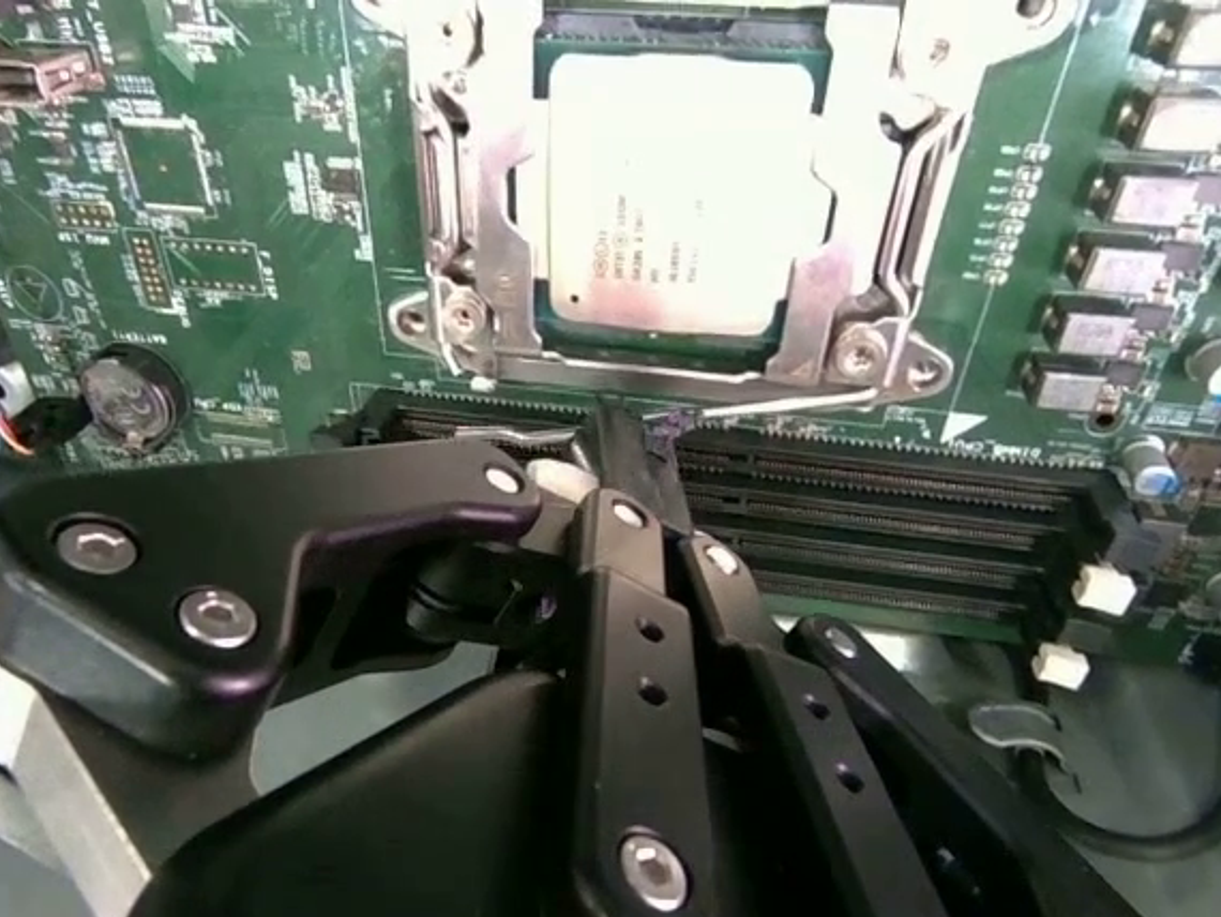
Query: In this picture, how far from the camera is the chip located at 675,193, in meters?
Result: about 0.131 m
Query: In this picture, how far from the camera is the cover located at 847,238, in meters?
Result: about 0.131 m
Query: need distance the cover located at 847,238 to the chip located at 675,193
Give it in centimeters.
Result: about 2.7 cm
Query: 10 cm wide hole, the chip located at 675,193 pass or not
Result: yes
